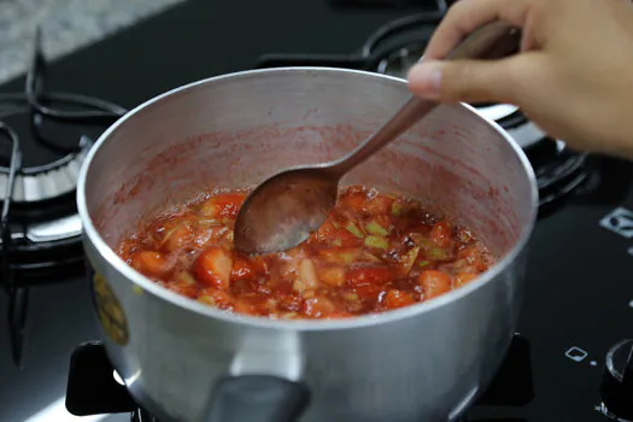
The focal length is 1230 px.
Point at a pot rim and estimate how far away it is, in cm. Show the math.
Position in the image: (293, 323)
Edge pixels: (80, 215), (525, 240)
Apparent size = sqrt((525 - 80)^2 + (240 - 215)^2) = 446 px
Actual size ≈ 17.4 cm
Distance = focal length * actual size / apparent size = 1230 * 17.4 / 446 = 48.0 cm
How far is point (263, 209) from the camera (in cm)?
62.9
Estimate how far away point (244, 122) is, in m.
0.66
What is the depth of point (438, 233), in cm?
66.5
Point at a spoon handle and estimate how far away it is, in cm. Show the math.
Position in the image: (418, 106)
Edge pixels: (334, 171), (513, 27)
Apparent size = sqrt((513 - 334)^2 + (171 - 27)^2) = 230 px
Actual size ≈ 10.0 cm
Distance = focal length * actual size / apparent size = 1230 * 10.0 / 230 = 53.5 cm
